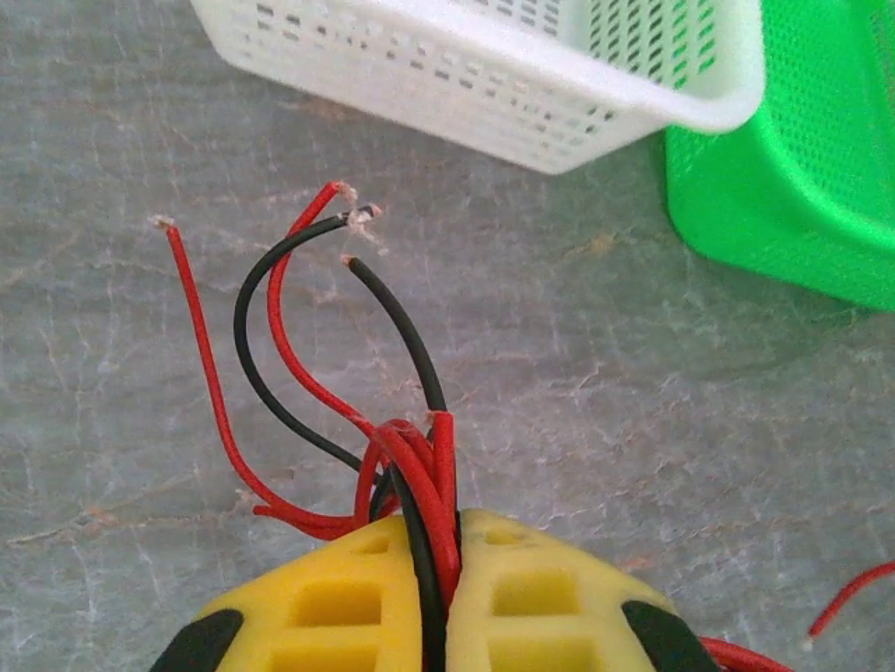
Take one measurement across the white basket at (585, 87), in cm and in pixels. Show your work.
Real span ≈ 20.8 cm
Edge pixels: (295, 86), (762, 86)
Apparent span = 762 − 295 = 467 px
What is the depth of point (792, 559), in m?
0.291
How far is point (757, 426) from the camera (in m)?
0.310
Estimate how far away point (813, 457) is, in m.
0.317
